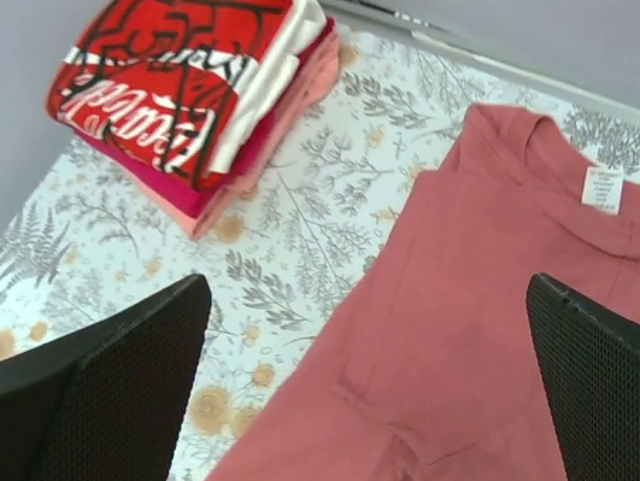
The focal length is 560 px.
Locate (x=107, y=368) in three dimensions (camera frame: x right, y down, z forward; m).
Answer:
(-0.035, 0.021, 0.096)

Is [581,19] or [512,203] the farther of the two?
[512,203]

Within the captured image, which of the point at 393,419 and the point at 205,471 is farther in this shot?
the point at 205,471

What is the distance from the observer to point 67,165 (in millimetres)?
675

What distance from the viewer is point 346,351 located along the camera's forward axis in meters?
0.439

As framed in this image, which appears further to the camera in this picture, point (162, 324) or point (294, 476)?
point (294, 476)

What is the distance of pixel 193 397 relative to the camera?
19.19 inches

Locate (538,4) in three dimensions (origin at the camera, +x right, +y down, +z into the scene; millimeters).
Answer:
(158, -171, 383)

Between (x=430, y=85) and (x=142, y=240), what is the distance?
32.1cm

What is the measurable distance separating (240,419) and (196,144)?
0.743ft

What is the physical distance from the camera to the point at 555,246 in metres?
0.393

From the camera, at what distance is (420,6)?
484 mm

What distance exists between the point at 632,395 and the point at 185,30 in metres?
0.548

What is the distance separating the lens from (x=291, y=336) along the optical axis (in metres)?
0.465

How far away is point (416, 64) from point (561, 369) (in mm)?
430

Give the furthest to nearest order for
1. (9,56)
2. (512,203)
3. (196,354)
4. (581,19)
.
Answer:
(9,56)
(512,203)
(581,19)
(196,354)

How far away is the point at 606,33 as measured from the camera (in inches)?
14.28

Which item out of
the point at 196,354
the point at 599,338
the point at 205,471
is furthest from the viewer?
the point at 205,471

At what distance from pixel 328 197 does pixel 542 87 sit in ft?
0.670

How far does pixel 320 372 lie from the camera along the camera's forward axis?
17.45 inches

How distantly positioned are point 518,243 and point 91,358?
363 millimetres

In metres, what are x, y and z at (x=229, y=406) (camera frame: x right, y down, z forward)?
(-0.073, 0.135, 0.469)

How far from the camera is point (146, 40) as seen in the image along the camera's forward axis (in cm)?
57.6
